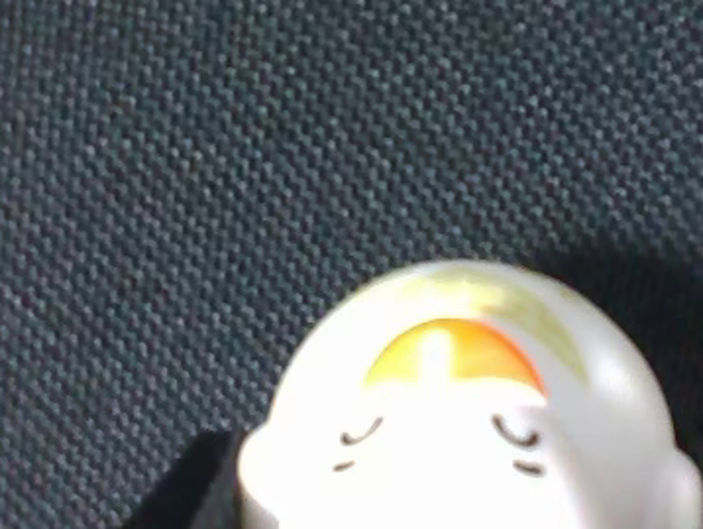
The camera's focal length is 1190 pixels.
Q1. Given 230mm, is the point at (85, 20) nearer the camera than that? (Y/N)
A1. Y

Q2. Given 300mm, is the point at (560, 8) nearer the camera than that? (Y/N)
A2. Y

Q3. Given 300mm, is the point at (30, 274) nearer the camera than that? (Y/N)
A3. Y

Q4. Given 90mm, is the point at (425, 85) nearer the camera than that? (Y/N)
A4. N

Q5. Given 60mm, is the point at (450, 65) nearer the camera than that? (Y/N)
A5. N

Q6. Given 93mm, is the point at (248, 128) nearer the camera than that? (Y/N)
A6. N

